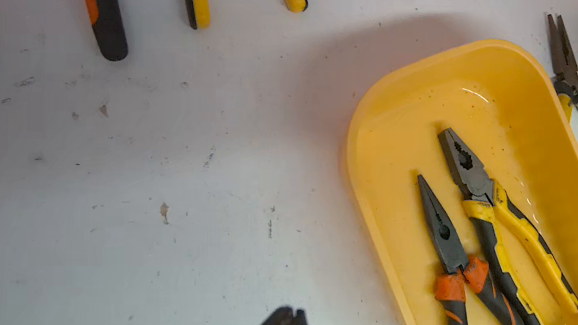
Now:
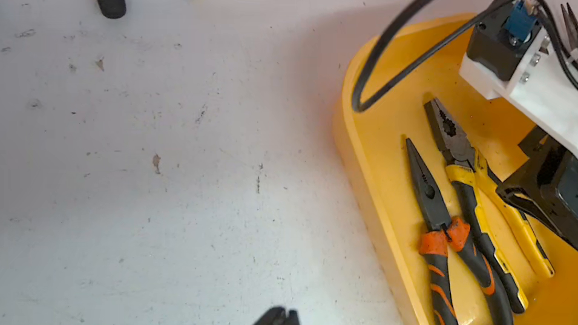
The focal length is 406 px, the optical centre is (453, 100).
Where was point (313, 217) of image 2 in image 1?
[328, 260]
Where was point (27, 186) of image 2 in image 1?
[32, 246]
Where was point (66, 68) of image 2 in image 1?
[69, 117]
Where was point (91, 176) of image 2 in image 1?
[98, 231]
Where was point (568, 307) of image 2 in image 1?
out of view
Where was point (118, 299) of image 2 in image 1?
out of view
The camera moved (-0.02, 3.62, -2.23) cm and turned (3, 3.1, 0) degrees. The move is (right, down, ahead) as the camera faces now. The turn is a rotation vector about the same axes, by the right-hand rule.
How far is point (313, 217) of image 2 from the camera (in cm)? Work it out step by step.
Same point in image 1: (328, 260)
Lens distortion: small, but non-square pixels can throw off triangulation
Depth ≈ 27.5 cm
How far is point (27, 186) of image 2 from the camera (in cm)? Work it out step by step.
Same point in image 1: (32, 246)
Lens distortion: small, but non-square pixels can throw off triangulation
Depth ≈ 20.8 cm
